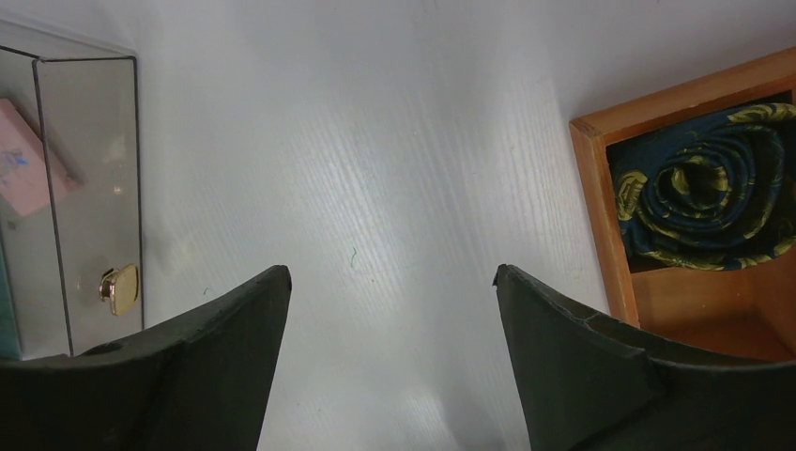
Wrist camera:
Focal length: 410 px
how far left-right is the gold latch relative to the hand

left by 19.9 cm

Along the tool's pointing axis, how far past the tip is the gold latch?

7.4 cm

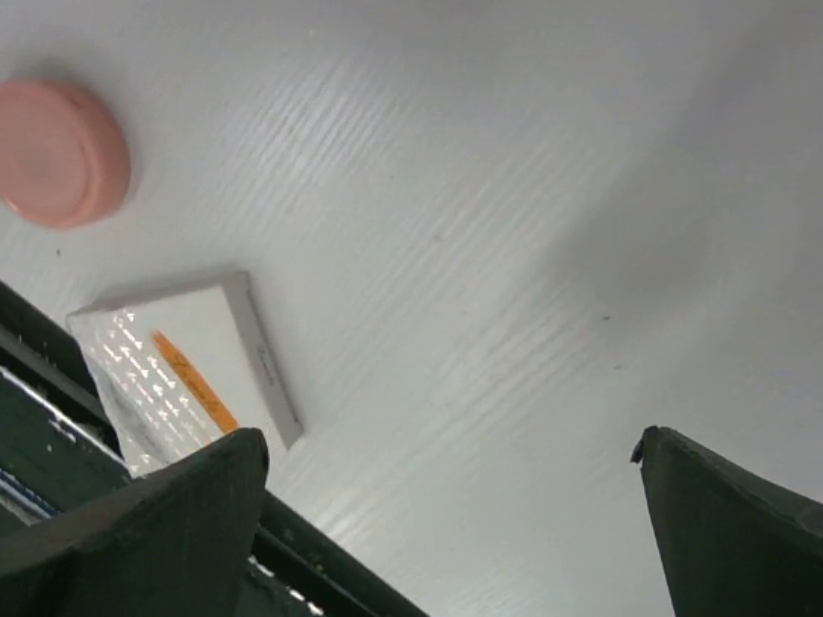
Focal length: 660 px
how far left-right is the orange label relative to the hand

left by 11.7 cm

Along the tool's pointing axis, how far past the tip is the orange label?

9.4 cm

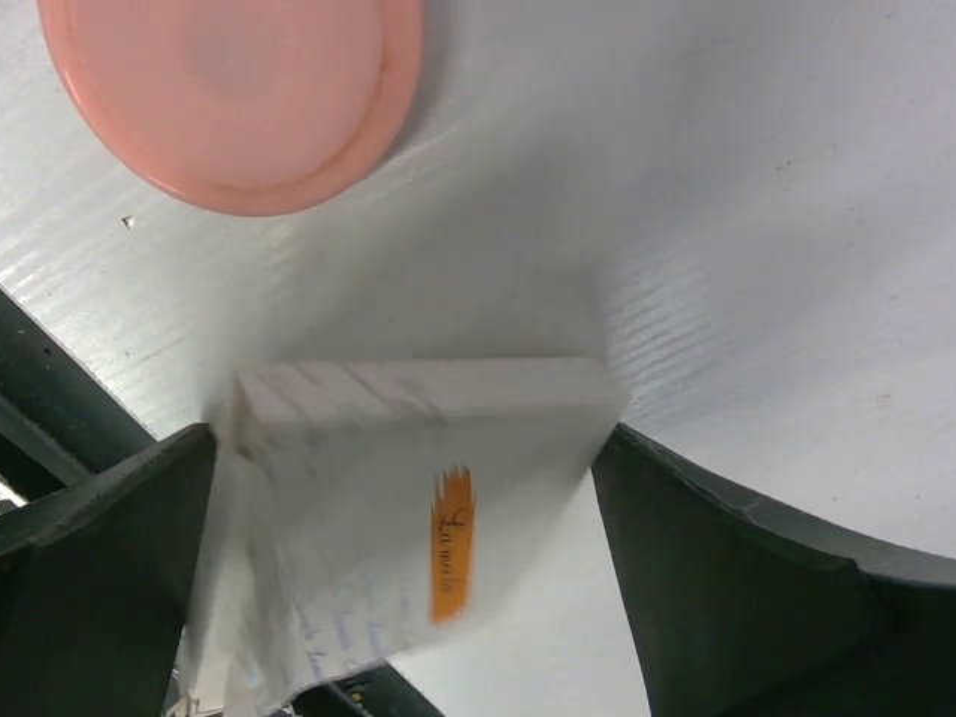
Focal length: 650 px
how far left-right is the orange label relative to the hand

right by 1.0 cm

